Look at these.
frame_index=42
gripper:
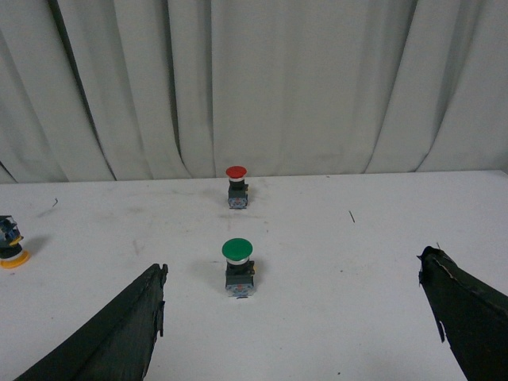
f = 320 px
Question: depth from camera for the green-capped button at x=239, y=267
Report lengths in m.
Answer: 0.398 meters

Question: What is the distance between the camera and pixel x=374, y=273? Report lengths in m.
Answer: 0.460 meters

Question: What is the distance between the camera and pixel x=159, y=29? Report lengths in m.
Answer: 0.533 meters

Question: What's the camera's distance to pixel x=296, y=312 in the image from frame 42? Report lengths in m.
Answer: 0.405 meters

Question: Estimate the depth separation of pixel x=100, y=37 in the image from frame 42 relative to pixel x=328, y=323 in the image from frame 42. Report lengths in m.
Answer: 0.151 meters

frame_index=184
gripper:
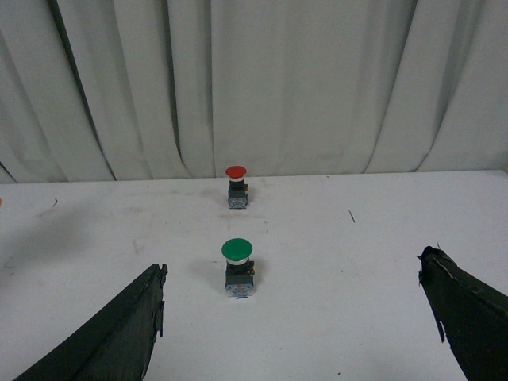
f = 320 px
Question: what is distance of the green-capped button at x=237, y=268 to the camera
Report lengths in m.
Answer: 0.398 meters

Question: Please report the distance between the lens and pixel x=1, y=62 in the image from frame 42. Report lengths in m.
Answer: 0.570 meters

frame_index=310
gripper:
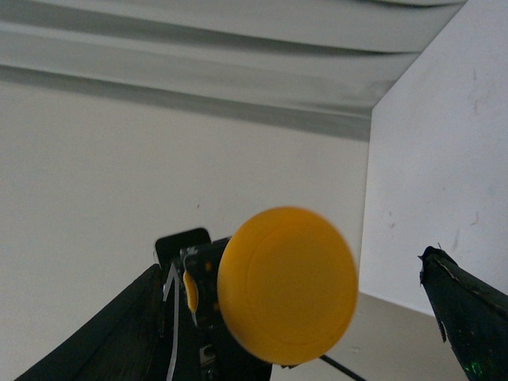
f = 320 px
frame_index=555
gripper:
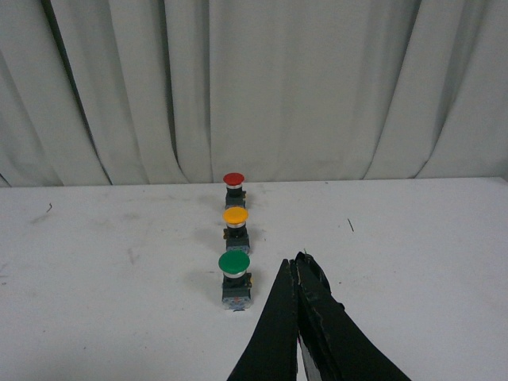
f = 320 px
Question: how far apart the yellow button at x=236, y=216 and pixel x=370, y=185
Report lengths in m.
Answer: 0.348 meters

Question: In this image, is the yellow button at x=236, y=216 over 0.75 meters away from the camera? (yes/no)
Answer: no

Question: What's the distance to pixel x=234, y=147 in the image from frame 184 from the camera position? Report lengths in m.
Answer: 0.670 meters

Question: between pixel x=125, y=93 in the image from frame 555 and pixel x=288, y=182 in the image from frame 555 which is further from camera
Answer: pixel x=288, y=182 in the image from frame 555

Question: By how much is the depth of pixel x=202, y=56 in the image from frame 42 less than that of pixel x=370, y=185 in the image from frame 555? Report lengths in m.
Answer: 0.126 meters

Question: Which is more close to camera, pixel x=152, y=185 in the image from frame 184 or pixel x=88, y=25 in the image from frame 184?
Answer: pixel x=88, y=25 in the image from frame 184

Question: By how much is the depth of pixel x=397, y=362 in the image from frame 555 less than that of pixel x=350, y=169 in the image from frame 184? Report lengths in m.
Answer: 0.348 meters

